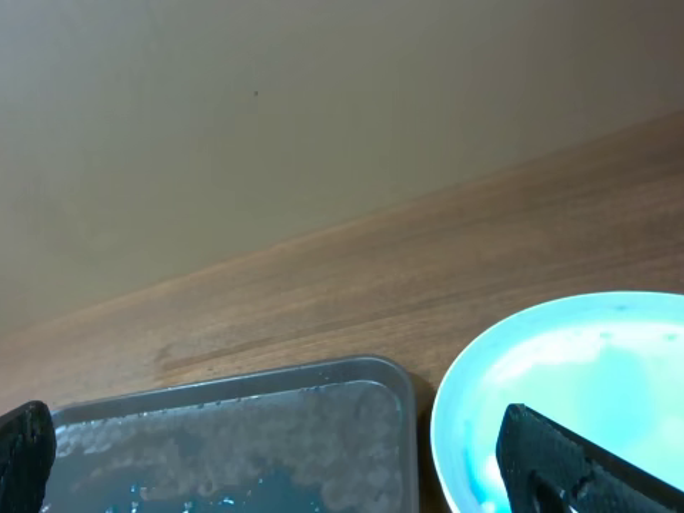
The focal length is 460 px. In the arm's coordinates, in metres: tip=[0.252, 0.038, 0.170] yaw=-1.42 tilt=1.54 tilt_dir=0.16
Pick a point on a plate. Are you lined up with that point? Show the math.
Plate: at (594, 385)
Where the gripper would land if it went straight down: below the picture
Gap right in the picture ≈ 0.124 m
Gap up in the picture ≈ 0.135 m
Picture right, in the arm's axes = (cos(yaw), sin(yaw)) = (cos(-1.42), sin(-1.42)) = (0.150, -0.989)
Picture up, in the arm's axes = (-sin(yaw), cos(yaw)) = (0.989, 0.150)
Move = gap right × picture right + gap up × picture up = 0.124 × (0.150, -0.989) + 0.135 × (0.989, 0.150) = (0.152, -0.102) m
Target = tip + move = (0.252, 0.038) + (0.152, -0.102) = (0.404, -0.064) m
Length of the move = √(0.152² + (-0.102)²) = 0.183 m
Lined up (within 0.02 m)? 0.183 ≥ 0.02, so no
